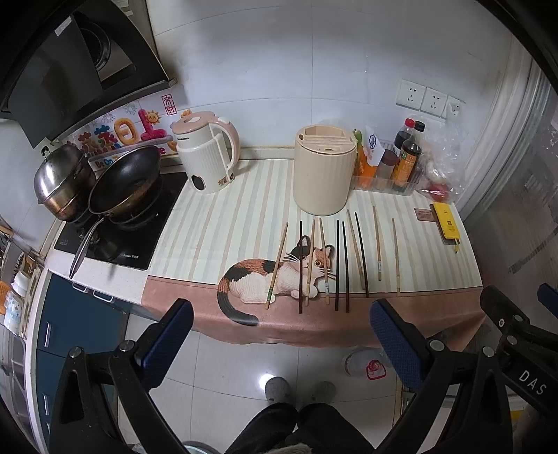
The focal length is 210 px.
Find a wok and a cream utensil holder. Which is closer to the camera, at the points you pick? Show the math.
Wok: pixel (124, 180), depth ≈ 60.8 cm
Cream utensil holder: pixel (323, 175), depth ≈ 45.6 cm
Compare the depths: 45.6 < 60.8
Closer: cream utensil holder
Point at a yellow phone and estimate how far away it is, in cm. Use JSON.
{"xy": [446, 224], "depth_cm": 51.9}
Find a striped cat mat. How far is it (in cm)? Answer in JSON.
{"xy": [227, 224], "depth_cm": 57.8}
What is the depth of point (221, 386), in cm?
95.7
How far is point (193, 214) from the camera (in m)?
0.604
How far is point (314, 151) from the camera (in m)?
0.420
